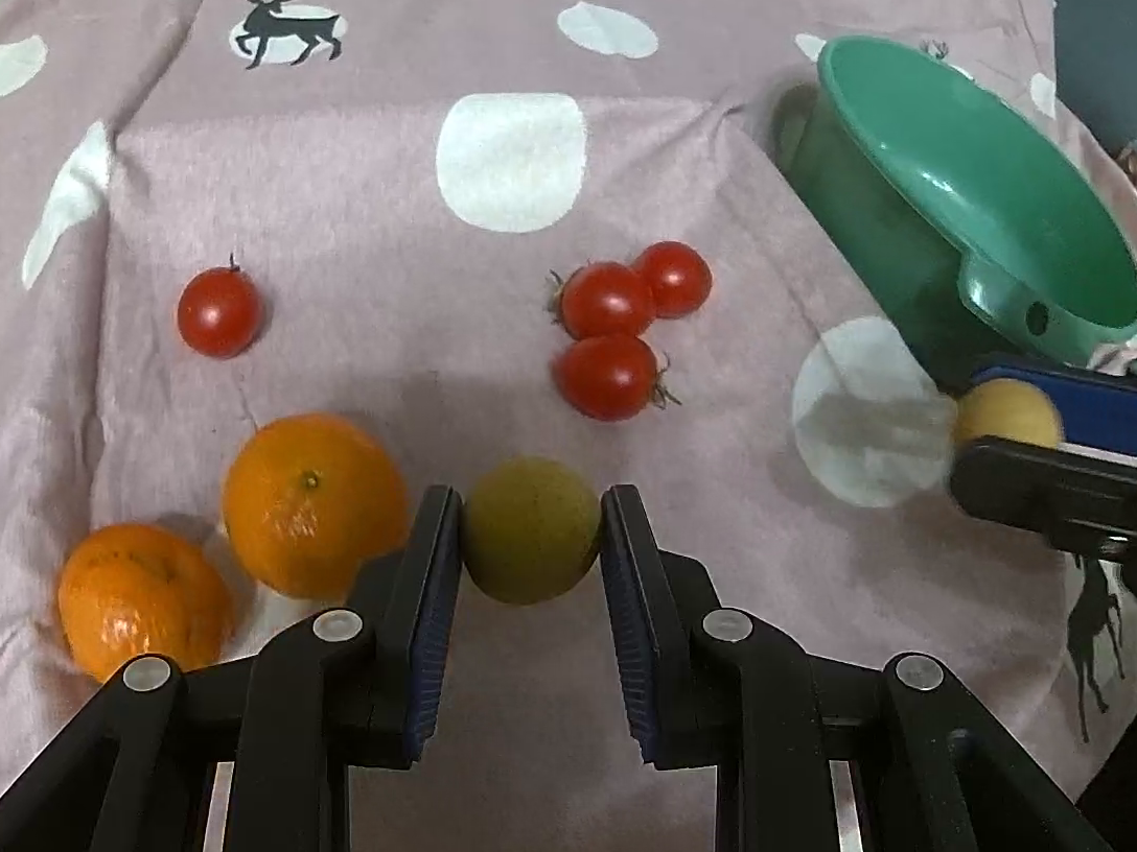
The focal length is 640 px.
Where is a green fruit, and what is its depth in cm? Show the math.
Pixel: (529, 517)
Edge pixels: (530, 457), (530, 604)
Apparent size = 604 - 457 = 147 px
Actual size ~ 2.7 cm
Distance from the camera = focal length * actual size / apparent size = 640 * 2.7 / 147 = 11.8 cm
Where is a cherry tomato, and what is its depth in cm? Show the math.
Pixel: (674, 271)
Edge pixels: (659, 243), (692, 311)
Apparent size = sqrt((692 - 659)**2 + (311 - 243)**2) = 76 px
Actual size ~ 2.8 cm
Distance from the camera = focal length * actual size / apparent size = 640 * 2.8 / 76 = 23.6 cm
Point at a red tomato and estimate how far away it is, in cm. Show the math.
Pixel: (604, 300)
Edge pixels: (557, 303), (652, 296)
Apparent size = sqrt((652 - 557)**2 + (303 - 296)**2) = 95 px
Actual size ~ 3.2 cm
Distance from the camera = focal length * actual size / apparent size = 640 * 3.2 / 95 = 21.6 cm
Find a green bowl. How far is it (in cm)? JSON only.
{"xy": [912, 191], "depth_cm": 19.7}
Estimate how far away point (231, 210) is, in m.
0.22
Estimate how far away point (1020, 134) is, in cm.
29.0
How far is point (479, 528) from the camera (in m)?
0.11
